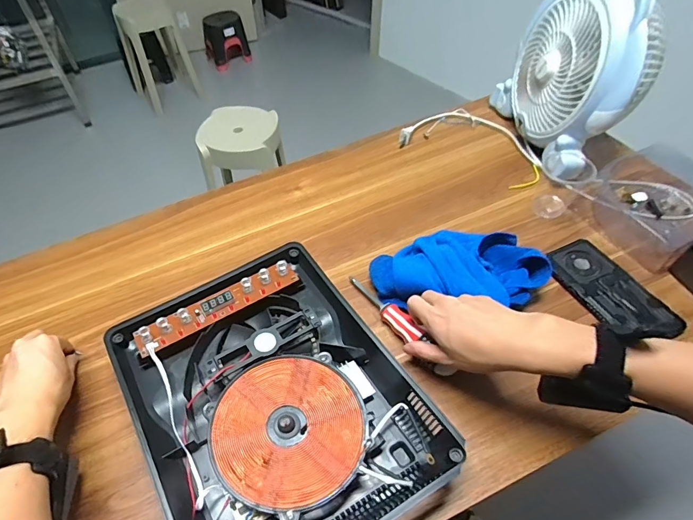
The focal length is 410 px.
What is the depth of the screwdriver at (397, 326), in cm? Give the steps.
Opposite edges: (355, 278), (445, 377)
Physical size across the view ≈ 16.8 cm
Size in pixels = sqrt((445 - 355)^2 + (377 - 278)^2) = 134 px
Distance from the camera = focal length * physical size / size in pixels = 410 * 16.8 / 134 = 51.4 cm
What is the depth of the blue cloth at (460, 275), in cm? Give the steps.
Opposite edges: (368, 269), (552, 271)
Physical size across the view ≈ 24.3 cm
Size in pixels = sqrt((552 - 368)^2 + (271 - 269)^2) = 184 px
Distance from the camera = focal length * physical size / size in pixels = 410 * 24.3 / 184 = 54.1 cm
